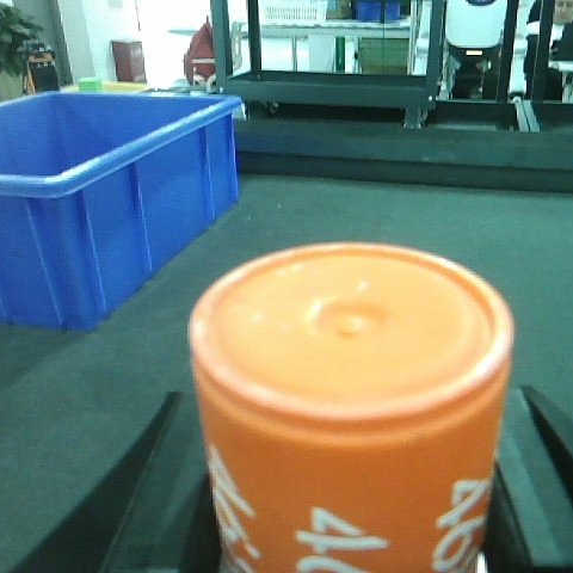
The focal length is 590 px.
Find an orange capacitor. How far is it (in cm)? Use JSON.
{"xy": [351, 361], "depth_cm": 7.6}
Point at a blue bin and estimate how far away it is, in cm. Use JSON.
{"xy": [86, 188], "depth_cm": 58.6}
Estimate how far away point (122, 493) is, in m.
0.081
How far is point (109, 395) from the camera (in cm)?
53.0
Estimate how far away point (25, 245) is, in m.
0.583
